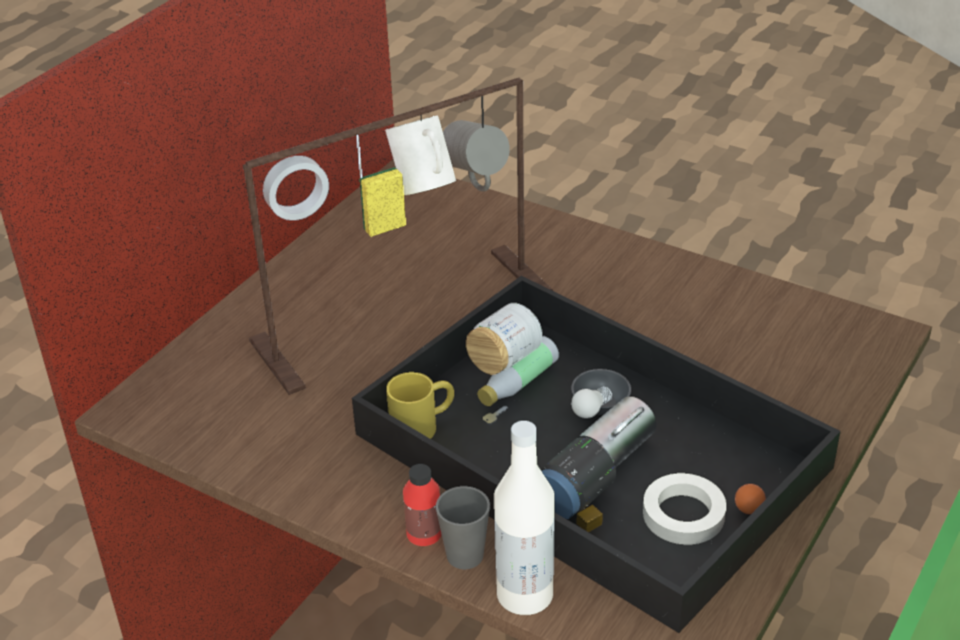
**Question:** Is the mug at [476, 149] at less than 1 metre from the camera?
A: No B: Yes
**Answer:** A

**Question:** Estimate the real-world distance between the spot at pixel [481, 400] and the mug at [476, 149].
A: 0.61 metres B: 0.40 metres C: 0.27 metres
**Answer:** B

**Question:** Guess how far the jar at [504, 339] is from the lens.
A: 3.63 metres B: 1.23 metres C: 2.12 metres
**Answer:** C

